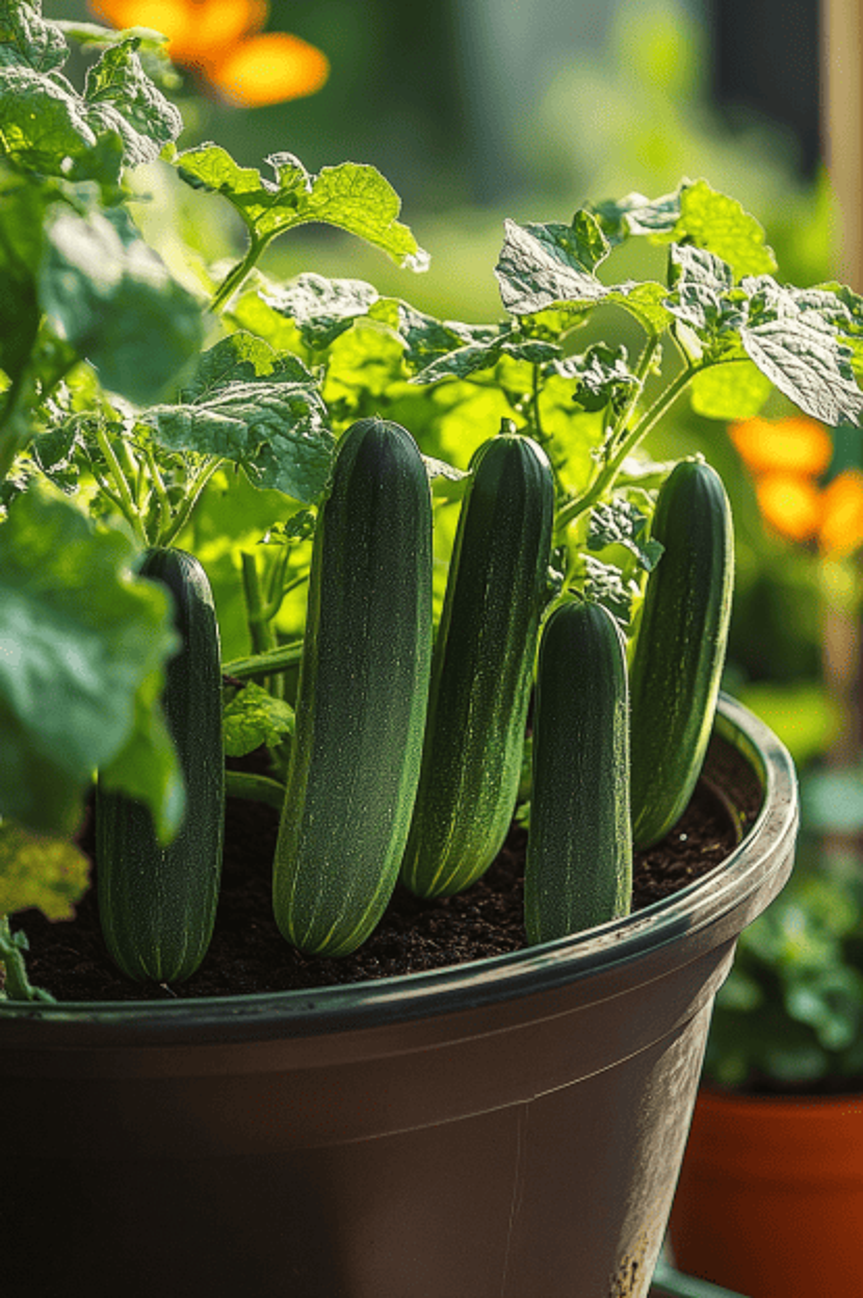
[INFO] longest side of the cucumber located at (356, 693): 17 centimetres.
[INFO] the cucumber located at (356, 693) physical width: 4 centimetres.
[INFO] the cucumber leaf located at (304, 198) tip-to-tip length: 9 centimetres.
